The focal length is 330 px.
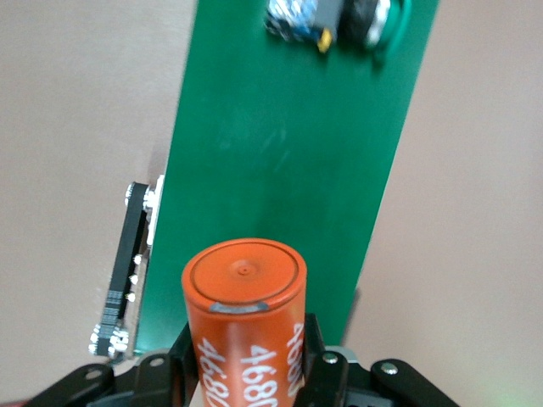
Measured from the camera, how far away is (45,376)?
294 mm

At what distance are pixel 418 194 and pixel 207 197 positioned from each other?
0.207 m

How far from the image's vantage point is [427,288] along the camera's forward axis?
1.106 ft

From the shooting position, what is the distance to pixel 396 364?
0.353 feet

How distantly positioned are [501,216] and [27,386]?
1.575 ft

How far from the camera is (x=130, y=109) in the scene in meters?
0.261

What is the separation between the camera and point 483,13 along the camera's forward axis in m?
0.289

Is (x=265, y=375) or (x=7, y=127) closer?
(x=265, y=375)

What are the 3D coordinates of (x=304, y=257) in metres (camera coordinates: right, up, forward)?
(0.021, -0.036, 0.235)

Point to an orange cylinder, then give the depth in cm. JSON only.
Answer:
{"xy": [243, 323], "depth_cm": 10.8}

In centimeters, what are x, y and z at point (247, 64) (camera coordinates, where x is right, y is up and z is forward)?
(-1.7, 8.8, 20.3)

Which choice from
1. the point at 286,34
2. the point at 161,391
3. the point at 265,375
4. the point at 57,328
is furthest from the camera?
the point at 57,328

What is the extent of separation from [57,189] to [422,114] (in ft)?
1.054

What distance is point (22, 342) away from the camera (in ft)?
0.933

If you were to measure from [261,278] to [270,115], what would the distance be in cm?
12.4

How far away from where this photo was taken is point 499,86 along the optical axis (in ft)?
1.001

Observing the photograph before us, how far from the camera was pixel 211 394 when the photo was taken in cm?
12.4

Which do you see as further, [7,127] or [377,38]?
[7,127]
